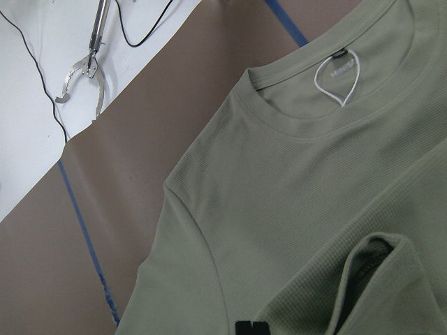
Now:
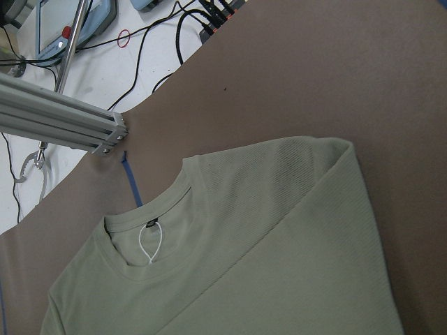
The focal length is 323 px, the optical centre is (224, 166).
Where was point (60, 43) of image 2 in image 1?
out of view
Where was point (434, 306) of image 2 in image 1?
out of view
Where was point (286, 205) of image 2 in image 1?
out of view
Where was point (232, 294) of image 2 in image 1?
out of view
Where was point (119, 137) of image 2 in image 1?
out of view
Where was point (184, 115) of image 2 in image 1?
out of view
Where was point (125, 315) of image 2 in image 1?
[303, 184]
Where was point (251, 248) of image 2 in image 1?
out of view
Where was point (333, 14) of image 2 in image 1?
out of view
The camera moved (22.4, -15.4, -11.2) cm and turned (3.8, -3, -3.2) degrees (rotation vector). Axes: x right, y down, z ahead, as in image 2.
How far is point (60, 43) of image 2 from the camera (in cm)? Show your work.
In image 1: out of view, so can't triangulate
Estimated depth ≈ 77.2 cm
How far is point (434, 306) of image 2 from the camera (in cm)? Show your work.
In image 1: out of view, so can't triangulate
Estimated depth ≈ 25.1 cm
